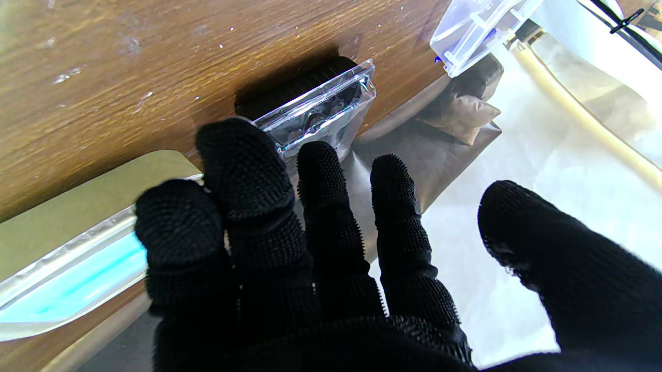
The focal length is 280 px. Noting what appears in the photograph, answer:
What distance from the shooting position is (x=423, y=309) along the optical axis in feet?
0.322

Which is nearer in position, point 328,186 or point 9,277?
point 328,186

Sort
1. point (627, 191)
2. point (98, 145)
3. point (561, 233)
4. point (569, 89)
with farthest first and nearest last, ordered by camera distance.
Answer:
1. point (569, 89)
2. point (627, 191)
3. point (98, 145)
4. point (561, 233)

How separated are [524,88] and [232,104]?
896 millimetres

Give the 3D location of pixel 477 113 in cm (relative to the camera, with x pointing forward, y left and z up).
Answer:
(74.5, -36.9, 18.3)

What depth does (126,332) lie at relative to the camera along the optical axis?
0.426 metres

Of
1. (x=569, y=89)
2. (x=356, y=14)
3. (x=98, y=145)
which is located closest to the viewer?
(x=98, y=145)

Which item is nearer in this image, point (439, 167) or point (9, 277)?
point (9, 277)

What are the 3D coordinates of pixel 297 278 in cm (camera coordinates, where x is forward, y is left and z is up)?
(7.0, 1.0, -2.4)

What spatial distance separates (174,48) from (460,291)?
0.568 meters

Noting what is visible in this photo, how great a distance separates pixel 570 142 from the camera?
0.788m

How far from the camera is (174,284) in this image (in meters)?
0.064

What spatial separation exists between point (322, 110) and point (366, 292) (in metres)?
0.186

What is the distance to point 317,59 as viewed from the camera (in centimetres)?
27.2

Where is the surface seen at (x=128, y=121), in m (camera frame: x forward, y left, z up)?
(0.176, 0.132, 0.039)

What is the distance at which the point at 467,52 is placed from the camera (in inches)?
15.62

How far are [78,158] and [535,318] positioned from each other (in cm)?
71.0

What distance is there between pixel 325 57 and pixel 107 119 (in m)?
0.189

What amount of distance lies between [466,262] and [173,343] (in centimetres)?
58.5

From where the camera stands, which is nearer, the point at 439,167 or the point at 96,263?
the point at 96,263

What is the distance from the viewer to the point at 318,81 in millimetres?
258

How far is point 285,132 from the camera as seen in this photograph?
0.236 m

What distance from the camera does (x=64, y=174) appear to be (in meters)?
0.173
